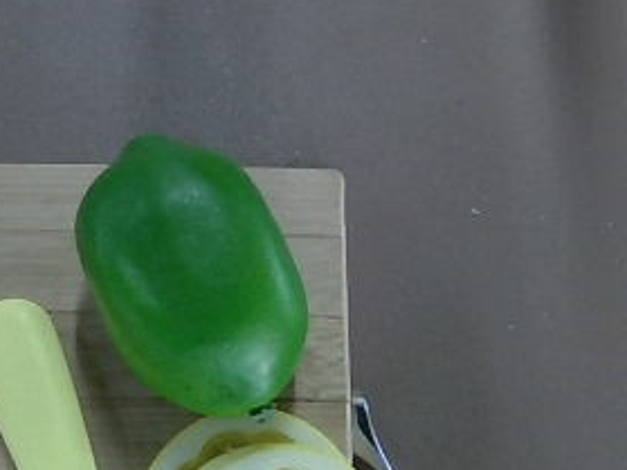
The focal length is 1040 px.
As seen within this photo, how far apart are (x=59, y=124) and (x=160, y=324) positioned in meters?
0.100

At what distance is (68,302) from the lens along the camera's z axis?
274 millimetres

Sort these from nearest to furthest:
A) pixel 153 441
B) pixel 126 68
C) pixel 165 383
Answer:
pixel 165 383
pixel 153 441
pixel 126 68

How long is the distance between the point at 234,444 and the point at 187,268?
0.172ft

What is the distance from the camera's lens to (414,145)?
1.031ft

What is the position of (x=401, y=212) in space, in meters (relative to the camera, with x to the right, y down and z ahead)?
(0.026, -0.007, 0.308)

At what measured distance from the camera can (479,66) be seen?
12.75 inches

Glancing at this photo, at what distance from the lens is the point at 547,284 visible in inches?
12.05

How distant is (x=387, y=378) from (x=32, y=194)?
0.111 metres

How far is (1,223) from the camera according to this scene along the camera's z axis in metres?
0.279

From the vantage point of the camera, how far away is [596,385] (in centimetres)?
29.9

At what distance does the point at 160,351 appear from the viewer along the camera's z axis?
23.3cm

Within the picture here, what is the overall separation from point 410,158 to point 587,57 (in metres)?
0.067

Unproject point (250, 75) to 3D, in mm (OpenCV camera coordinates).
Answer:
(-19, -49, 315)

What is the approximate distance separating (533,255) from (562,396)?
4.1 cm

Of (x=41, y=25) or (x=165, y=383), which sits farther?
(x=41, y=25)

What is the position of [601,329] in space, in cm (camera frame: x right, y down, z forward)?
(8.2, 2.7, 30.4)

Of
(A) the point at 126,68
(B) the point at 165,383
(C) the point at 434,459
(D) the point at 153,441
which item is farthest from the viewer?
(A) the point at 126,68

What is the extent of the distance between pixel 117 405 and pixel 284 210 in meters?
0.069

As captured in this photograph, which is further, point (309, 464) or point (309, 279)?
point (309, 279)

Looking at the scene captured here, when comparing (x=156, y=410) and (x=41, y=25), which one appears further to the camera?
(x=41, y=25)

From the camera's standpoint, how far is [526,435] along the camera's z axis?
294 millimetres

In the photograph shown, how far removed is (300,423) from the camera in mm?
264
